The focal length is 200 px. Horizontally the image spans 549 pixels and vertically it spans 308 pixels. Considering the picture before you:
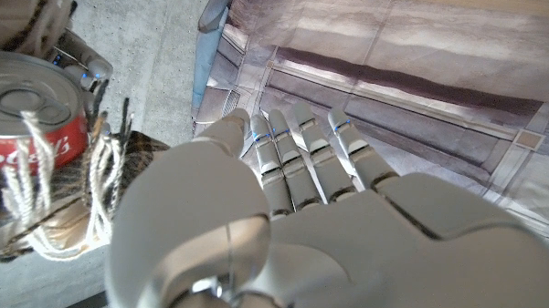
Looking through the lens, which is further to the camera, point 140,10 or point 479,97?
point 140,10

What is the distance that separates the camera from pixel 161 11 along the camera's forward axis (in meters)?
0.716

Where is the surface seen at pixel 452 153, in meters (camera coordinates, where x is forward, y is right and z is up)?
(0.368, 0.325, 0.001)

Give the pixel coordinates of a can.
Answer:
(59, 116)

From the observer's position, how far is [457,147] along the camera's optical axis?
0.366 m

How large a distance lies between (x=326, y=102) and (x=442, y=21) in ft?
0.884

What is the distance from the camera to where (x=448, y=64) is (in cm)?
39.8

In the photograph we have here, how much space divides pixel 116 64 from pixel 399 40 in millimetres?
849

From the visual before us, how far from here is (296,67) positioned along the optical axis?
2.004 ft

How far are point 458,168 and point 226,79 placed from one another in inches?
30.61

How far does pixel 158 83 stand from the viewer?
815 mm

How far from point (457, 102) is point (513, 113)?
75 mm

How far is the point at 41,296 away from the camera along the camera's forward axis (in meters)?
0.921

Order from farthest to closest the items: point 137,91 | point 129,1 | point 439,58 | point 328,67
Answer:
point 137,91
point 129,1
point 328,67
point 439,58

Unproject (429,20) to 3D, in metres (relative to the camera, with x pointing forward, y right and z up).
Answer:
(0.423, 0.324, 0.256)

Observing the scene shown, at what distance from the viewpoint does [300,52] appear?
0.604m

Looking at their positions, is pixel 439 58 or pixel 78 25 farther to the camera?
pixel 78 25

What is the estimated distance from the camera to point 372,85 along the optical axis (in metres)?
0.477
